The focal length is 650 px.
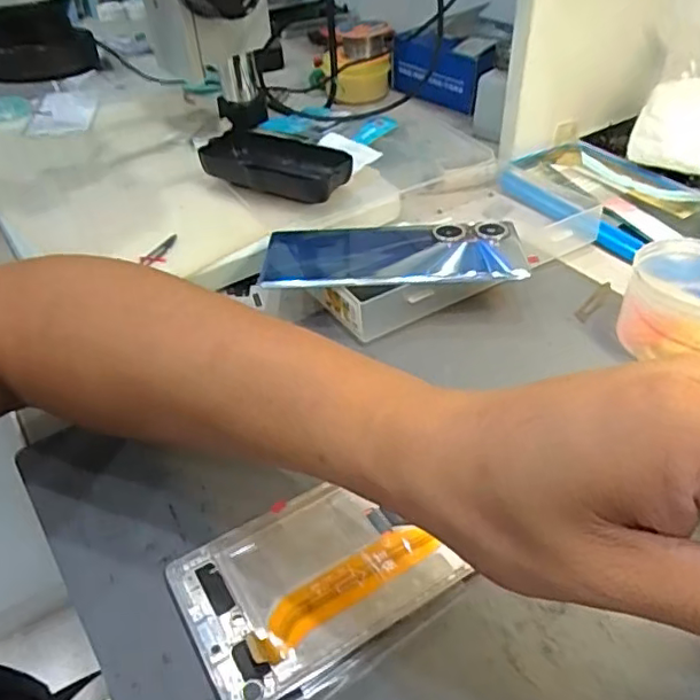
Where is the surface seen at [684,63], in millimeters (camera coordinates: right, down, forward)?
(257, -220, 496)

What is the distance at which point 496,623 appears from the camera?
0.254m

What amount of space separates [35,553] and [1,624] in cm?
12.5

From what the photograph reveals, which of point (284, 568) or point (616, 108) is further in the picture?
point (616, 108)

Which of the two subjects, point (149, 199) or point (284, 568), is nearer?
point (284, 568)

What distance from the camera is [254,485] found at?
30.9 centimetres

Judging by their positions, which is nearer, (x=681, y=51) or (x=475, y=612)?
(x=475, y=612)

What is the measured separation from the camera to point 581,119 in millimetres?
548

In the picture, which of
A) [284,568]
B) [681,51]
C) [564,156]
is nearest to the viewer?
[284,568]

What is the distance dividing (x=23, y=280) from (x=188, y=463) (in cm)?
11.3

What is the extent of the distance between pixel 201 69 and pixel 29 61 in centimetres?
18.4

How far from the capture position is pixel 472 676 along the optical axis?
9.43 inches

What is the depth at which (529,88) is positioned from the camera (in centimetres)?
50.0

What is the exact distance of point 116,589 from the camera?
10.69 inches

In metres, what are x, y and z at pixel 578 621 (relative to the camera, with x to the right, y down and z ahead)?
(0.090, 0.107, 0.254)

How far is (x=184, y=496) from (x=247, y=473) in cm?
3.1

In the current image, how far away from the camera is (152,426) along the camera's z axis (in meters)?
0.255

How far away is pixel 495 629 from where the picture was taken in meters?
0.251

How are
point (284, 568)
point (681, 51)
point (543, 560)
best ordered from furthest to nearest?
point (681, 51) > point (284, 568) > point (543, 560)

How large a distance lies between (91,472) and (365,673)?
0.556 ft

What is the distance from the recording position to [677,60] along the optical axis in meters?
0.488

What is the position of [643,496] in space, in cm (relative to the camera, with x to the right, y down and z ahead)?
(6.0, 3.0, 13.2)

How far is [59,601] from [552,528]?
3.785 feet
